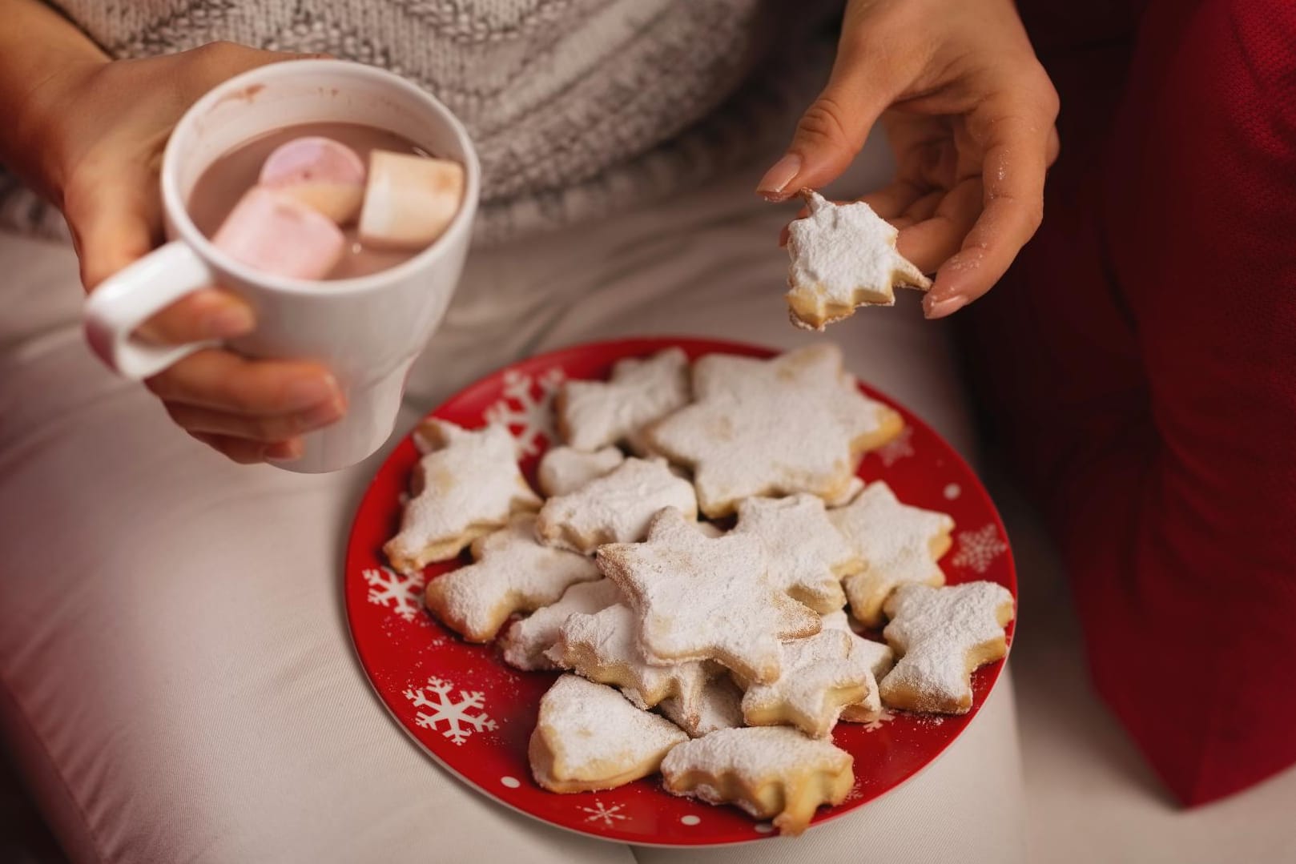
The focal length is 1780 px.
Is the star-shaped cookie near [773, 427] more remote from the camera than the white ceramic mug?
yes
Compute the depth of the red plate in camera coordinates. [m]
0.582
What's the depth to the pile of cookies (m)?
0.566
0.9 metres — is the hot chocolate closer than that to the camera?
yes
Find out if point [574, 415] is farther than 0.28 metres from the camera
yes
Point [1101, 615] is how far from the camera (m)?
0.696
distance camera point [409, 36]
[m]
0.636
